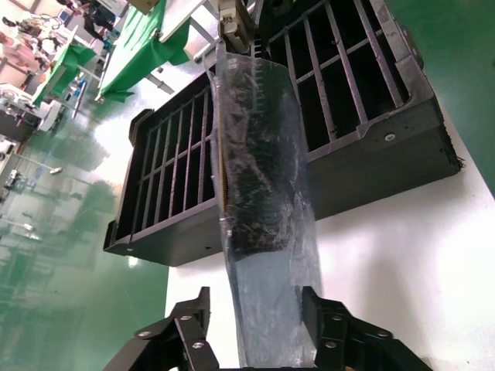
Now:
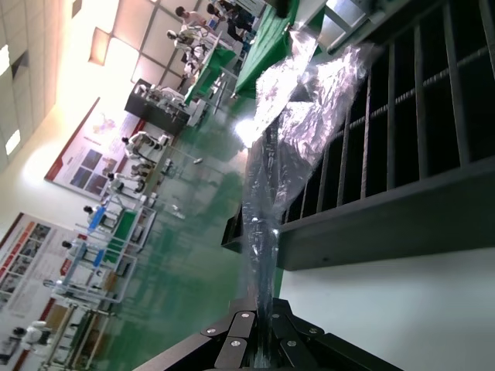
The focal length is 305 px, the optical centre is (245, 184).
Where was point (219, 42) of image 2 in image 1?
[74, 38]
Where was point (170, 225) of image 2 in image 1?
[22, 249]
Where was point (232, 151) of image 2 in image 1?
[98, 159]
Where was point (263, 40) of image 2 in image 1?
[129, 42]
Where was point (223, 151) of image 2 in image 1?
[88, 158]
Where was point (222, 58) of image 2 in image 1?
[79, 56]
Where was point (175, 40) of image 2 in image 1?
[15, 28]
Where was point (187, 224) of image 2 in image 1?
[45, 245]
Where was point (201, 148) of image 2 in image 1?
[59, 156]
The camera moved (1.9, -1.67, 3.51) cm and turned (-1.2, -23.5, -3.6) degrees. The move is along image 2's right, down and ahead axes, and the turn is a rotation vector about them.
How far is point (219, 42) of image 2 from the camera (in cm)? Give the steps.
Match in image 1: (74, 38)
Lens distortion: small
With the camera's turn undone = (74, 38) rotated by (1.2, 23.5, 3.6) degrees = (221, 42)
Parallax in x = 221 − 219 = 2 px, too small to triangulate
Estimated depth ≈ 532.8 cm
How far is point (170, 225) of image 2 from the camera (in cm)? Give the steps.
Match in image 1: (22, 249)
Lens distortion: small
With the camera's turn undone = (22, 249) rotated by (1.2, 23.5, 3.6) degrees = (174, 223)
Parallax in x = 174 − 170 = 4 px, too small to triangulate
Estimated depth ≈ 526.2 cm
